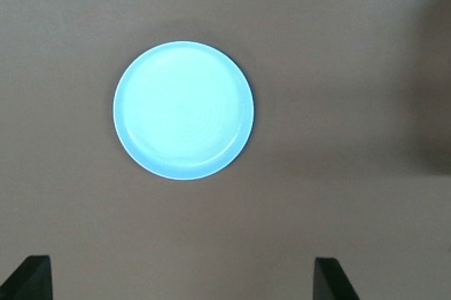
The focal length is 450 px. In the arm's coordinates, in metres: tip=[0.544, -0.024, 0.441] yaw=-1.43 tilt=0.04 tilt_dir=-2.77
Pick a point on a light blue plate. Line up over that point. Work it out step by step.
Light blue plate: at (185, 109)
Spot straight below the gripper: (200, 120)
Gap right in the picture ≈ -0.020 m
Gap up in the picture ≈ 0.016 m
Picture right, in the arm's axes = (cos(yaw), sin(yaw)) = (cos(-1.43), sin(-1.43)) = (0.140, -0.990)
Picture up, in the arm's axes = (-sin(yaw), cos(yaw)) = (0.990, 0.140)
Move = gap right × picture right + gap up × picture up = -0.020 × (0.140, -0.990) + 0.016 × (0.990, 0.140) = (0.013, 0.022) m
New position = tip + move = (0.544, -0.024) + (0.013, 0.022) = (0.557, -0.002) m
Distance to move = √(0.013² + 0.022²) = 0.026 m
Lined up to begin with (within 0.02 m)? 0.026 ≥ 0.02, so no
